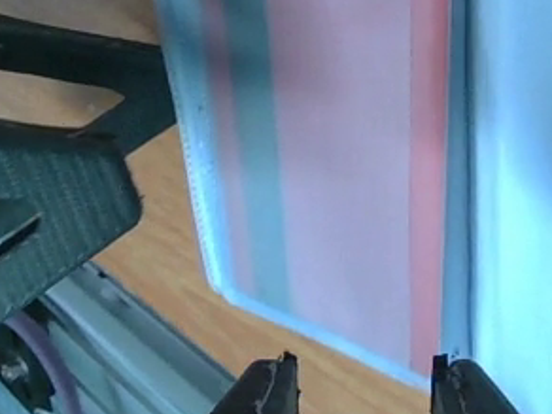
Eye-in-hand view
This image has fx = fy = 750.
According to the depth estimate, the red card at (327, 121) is 5.2 inches from the camera.
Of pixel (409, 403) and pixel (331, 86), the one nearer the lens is pixel (331, 86).
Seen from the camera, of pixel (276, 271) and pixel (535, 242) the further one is pixel (276, 271).
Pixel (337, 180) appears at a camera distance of 5.4 inches.
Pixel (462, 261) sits 5.2 inches from the camera.
